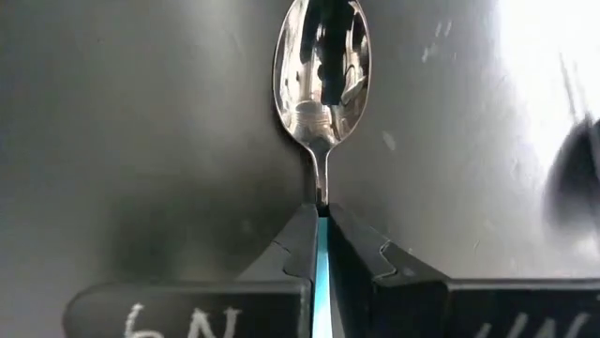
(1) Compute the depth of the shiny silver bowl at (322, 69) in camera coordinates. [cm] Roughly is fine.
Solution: 11 cm
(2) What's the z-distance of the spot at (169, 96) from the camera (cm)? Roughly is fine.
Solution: 12 cm
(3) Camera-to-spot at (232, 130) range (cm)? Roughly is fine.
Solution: 12 cm
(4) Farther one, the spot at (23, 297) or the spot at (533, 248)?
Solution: the spot at (533, 248)
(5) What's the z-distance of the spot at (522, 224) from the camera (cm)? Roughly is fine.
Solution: 14 cm
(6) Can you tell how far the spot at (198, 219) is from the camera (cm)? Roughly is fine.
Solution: 11 cm
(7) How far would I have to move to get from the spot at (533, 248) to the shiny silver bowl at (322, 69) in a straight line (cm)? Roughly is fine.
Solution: 12 cm
